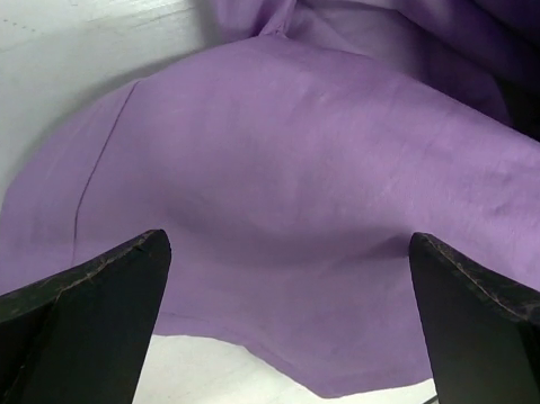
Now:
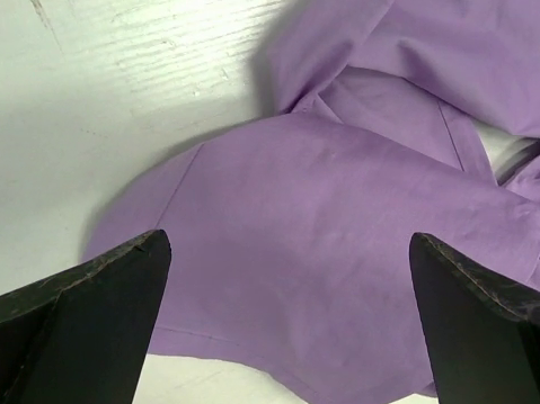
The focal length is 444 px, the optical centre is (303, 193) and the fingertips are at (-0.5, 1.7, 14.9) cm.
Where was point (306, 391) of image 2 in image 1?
[288, 368]
